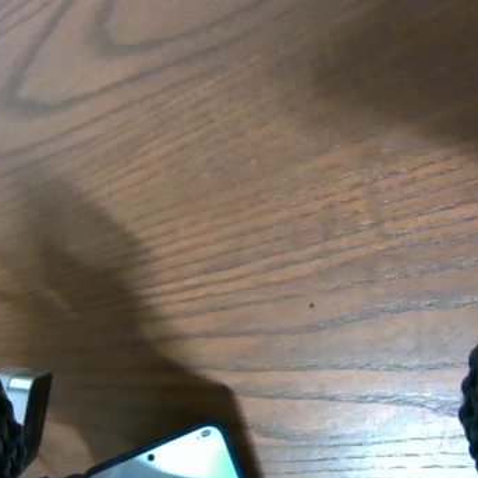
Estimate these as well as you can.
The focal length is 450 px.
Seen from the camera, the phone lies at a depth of 22.6 centimetres.
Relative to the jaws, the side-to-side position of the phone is 2.1 centimetres left.
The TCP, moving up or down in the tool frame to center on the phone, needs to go 12.3 centimetres down.
